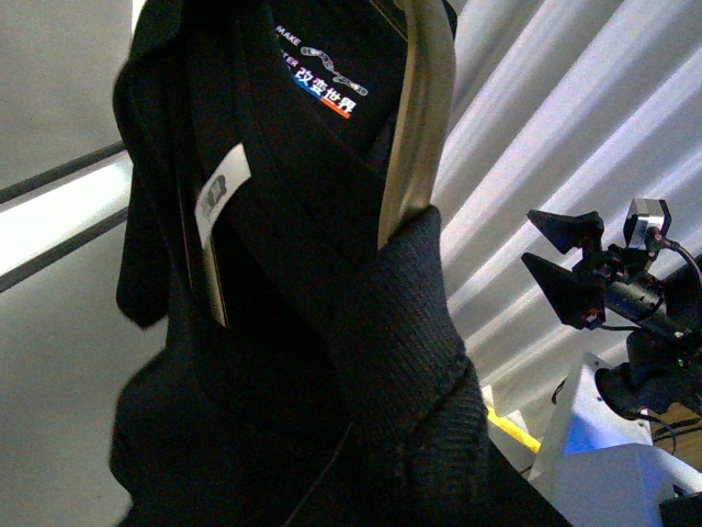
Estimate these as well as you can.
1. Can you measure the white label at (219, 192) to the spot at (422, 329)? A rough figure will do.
0.11 metres.
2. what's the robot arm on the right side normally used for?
it's normally used for gripping and moving objects.
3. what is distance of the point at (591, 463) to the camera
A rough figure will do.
0.42 metres.
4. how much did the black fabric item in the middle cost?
i can't tell its price from the photo.
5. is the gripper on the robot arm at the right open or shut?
it's open, with its two black fingers spread apart.
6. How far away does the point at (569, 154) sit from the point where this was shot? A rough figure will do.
1.26 metres.
